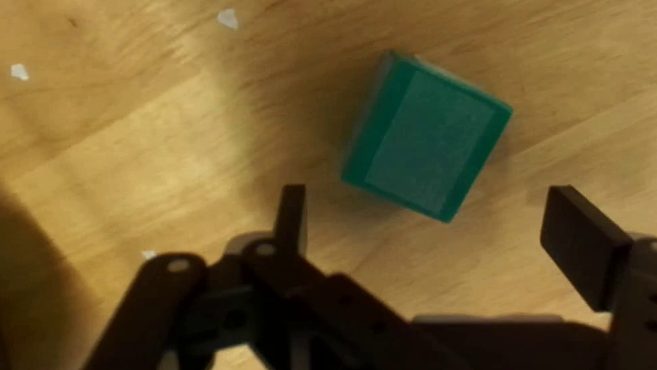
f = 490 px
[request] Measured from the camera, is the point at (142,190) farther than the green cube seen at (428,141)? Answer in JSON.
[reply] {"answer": true}
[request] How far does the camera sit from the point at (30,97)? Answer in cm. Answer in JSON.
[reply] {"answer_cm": 17.0}
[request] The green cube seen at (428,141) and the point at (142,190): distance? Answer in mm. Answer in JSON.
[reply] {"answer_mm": 105}
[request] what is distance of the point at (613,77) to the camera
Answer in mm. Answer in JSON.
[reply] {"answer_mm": 162}
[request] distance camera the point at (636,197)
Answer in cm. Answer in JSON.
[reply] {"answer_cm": 17.7}
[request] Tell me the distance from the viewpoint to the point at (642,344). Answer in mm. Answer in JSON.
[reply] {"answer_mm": 79}
